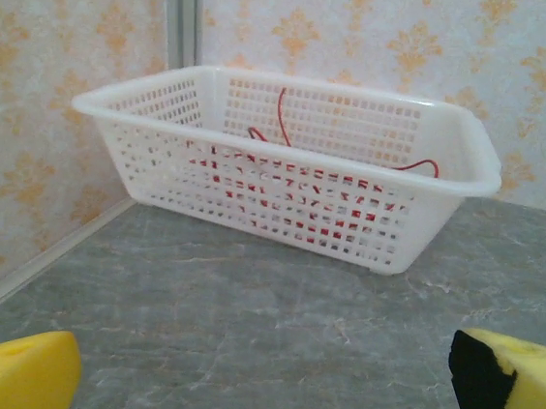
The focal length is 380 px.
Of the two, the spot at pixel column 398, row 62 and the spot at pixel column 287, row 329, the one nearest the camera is the spot at pixel column 287, row 329.
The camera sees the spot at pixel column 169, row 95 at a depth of 447 mm.
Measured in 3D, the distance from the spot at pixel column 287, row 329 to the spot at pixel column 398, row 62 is 352 mm.
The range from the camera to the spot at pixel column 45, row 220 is 366 mm.
